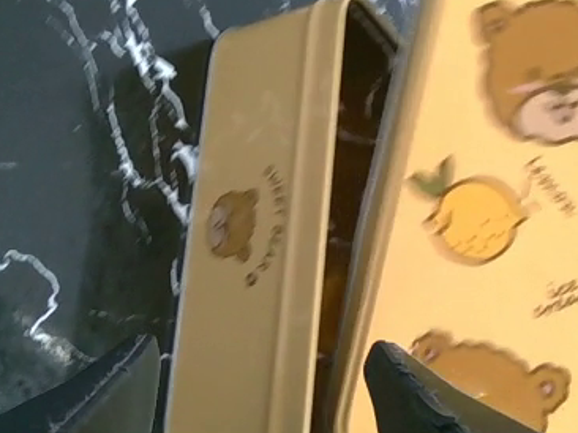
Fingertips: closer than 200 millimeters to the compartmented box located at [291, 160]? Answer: yes
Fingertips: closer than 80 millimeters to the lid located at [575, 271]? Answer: no
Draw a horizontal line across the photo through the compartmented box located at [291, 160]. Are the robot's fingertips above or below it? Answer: below
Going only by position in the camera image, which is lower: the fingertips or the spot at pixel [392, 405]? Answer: the spot at pixel [392, 405]
